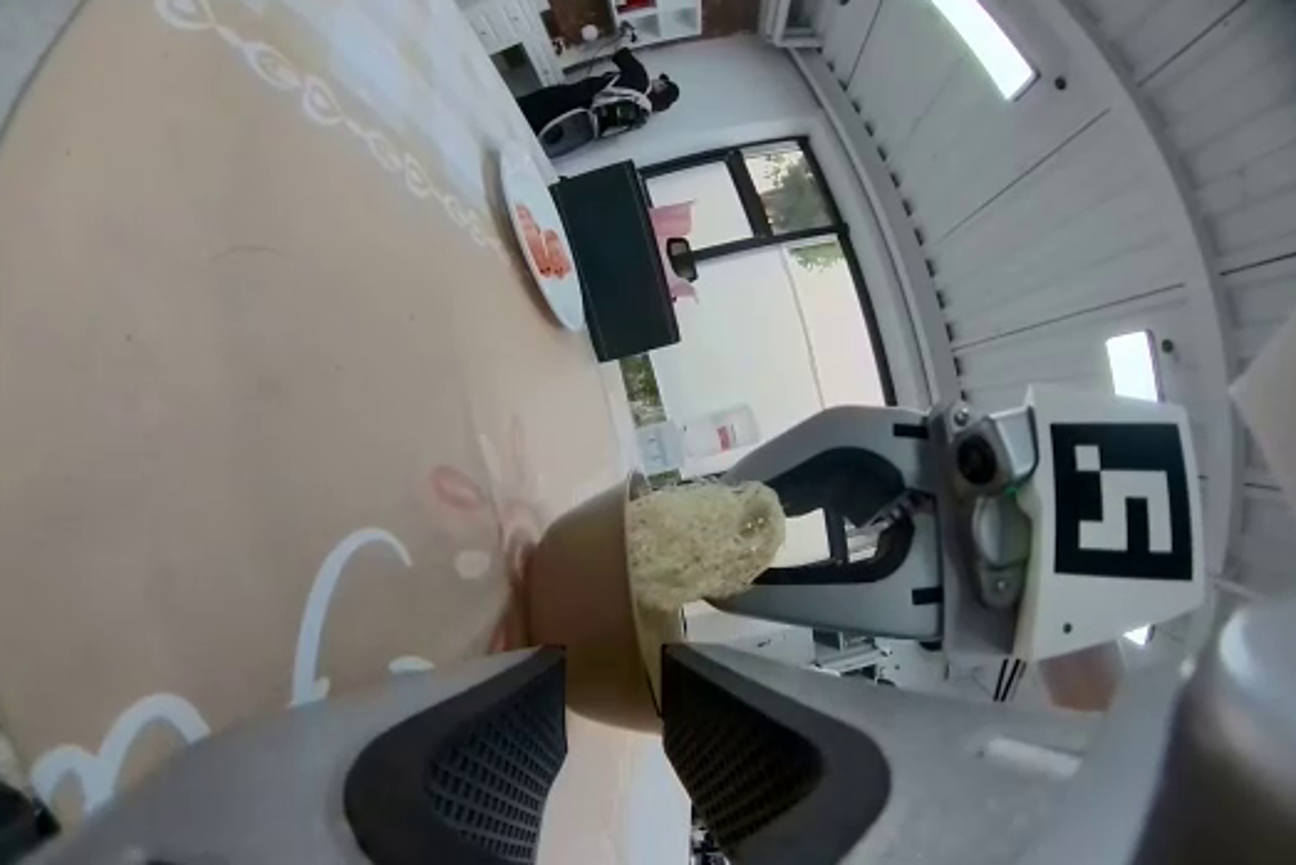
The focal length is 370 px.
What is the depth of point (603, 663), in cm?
10.5
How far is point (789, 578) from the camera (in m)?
0.140
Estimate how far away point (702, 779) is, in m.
0.072
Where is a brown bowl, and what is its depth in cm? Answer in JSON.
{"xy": [581, 598], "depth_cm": 11.2}
